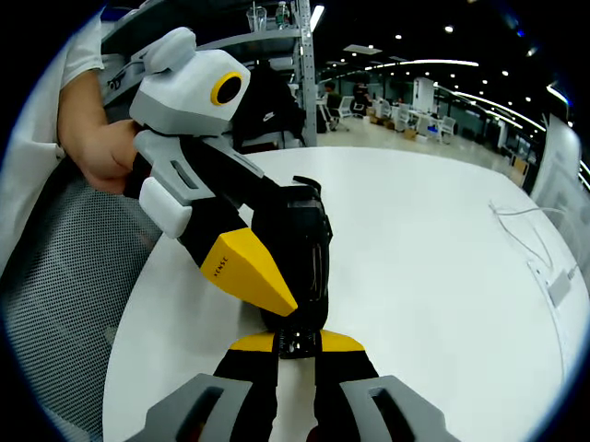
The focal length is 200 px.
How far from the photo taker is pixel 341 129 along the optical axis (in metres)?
3.399

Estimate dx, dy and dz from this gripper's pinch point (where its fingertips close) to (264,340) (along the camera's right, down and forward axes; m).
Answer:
(-0.021, -0.008, -0.038)

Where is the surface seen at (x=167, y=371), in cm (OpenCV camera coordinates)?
(-10.4, 11.0, 10.0)

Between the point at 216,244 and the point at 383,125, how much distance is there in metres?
4.731

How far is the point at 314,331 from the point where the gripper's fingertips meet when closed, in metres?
0.013

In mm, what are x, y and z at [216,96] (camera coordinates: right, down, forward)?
(-48, -81, 87)

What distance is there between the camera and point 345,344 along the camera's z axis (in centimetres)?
8.3

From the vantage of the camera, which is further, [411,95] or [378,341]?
[411,95]

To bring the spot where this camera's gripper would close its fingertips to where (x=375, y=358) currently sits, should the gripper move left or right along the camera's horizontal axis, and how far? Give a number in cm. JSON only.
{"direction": "right", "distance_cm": 5.3}

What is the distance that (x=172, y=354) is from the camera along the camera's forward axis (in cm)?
11.2

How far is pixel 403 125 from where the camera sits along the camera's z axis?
3100mm

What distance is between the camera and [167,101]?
0.219 feet

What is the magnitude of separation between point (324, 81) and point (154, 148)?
546.9 cm

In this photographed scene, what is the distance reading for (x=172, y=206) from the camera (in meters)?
0.072

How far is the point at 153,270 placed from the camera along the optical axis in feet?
0.590

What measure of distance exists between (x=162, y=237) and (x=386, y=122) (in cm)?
451.6

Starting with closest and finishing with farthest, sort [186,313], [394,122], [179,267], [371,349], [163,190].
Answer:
[163,190] < [371,349] < [186,313] < [179,267] < [394,122]

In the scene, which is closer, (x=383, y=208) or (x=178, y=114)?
(x=178, y=114)

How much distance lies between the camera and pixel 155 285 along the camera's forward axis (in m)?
0.164

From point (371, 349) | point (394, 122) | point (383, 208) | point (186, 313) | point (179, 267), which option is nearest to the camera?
point (371, 349)

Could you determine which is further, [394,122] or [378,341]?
[394,122]

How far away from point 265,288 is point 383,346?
10.6cm

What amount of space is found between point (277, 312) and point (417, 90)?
5.586 meters

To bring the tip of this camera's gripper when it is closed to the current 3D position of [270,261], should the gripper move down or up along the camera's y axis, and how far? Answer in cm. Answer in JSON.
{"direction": "up", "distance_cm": 4.9}

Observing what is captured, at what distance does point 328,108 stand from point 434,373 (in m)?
3.826

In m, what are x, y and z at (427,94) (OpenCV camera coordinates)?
(3.196, -3.430, 3.072)

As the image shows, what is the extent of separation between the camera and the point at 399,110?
9.807 ft
